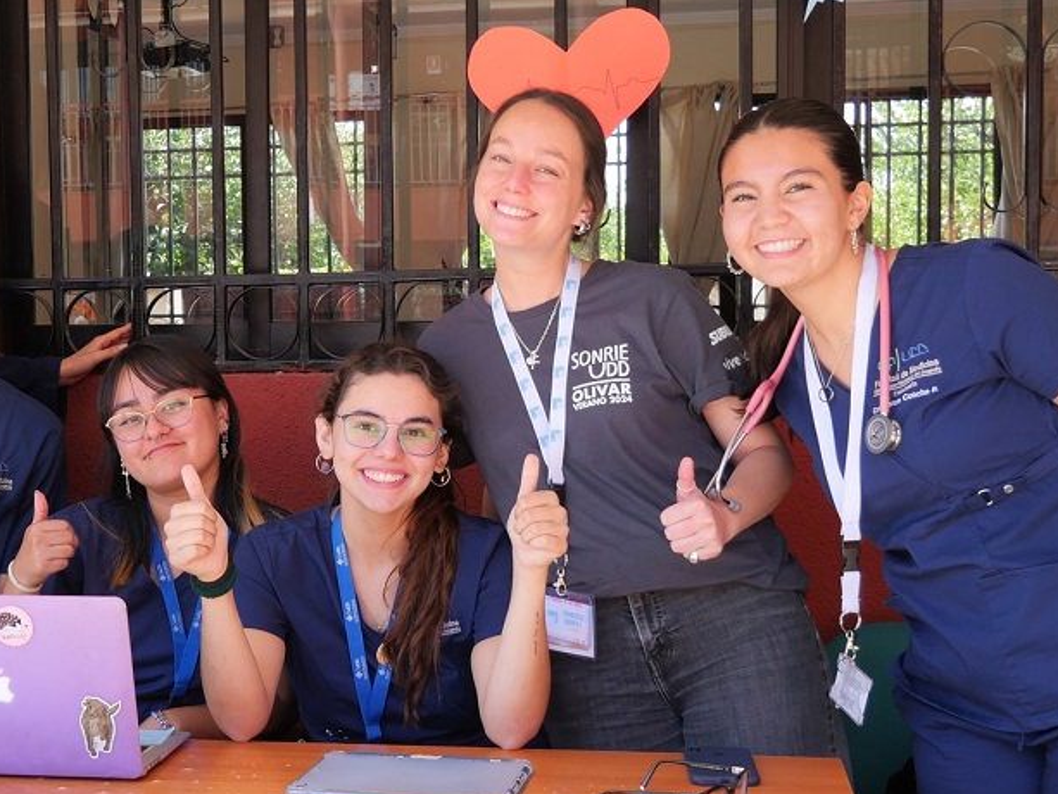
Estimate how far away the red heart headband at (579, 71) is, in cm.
295.5
